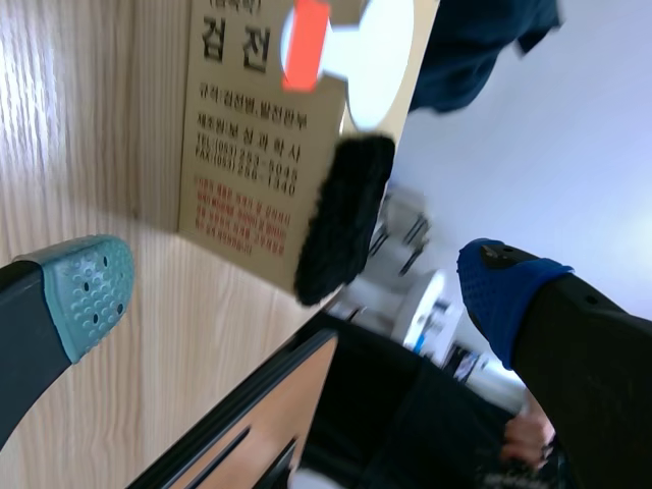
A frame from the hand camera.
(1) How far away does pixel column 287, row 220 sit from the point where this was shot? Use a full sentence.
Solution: The z-distance from the camera to pixel column 287, row 220 is 21.5 centimetres.
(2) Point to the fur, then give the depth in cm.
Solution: column 341, row 218, 21.1 centimetres
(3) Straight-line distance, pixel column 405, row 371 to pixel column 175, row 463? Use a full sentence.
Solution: The estimated distance from pixel column 175, row 463 to pixel column 405, row 371 is 54.1 centimetres.
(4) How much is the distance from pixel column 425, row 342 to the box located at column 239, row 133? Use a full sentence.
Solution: The real-world distance between pixel column 425, row 342 and the box located at column 239, row 133 is approximately 236.8 centimetres.
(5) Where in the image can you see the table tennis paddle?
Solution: The camera can't see the table tennis paddle from here.
